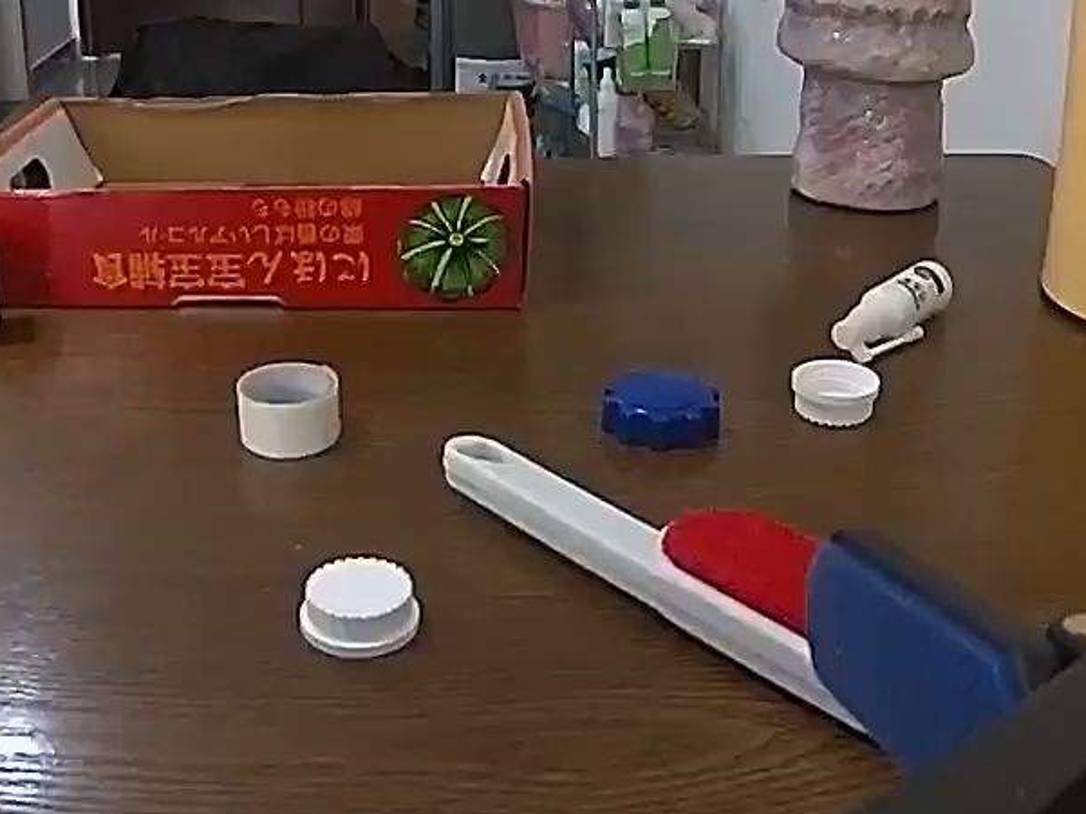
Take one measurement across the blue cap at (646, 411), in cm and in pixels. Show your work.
Real size ~ 5.4 cm
Edges: (600, 411), (721, 411)
Size in pixels = 721 - 600 = 121 px
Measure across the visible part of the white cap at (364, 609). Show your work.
Real size ~ 4.2 cm
Edges: (299, 609), (421, 609)
Size in pixels = 421 - 299 = 122 px
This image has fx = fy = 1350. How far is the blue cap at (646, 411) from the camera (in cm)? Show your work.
Distance from the camera = focal length * real size / size in pixels = 1350 * 5.4 / 121 = 60.2 cm
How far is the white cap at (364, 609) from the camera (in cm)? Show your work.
Distance from the camera = focal length * real size / size in pixels = 1350 * 4.2 / 122 = 46.5 cm
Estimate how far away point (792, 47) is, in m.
0.89
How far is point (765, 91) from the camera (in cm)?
218.1
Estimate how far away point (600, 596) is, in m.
0.47
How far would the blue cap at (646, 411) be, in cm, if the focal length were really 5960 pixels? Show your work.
Distance from the camera = focal length * real size / size in pixels = 5960 * 5.4 / 121 = 266.0 cm
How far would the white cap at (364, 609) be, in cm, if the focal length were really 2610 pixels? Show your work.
Distance from the camera = focal length * real size / size in pixels = 2610 * 4.2 / 122 = 89.9 cm
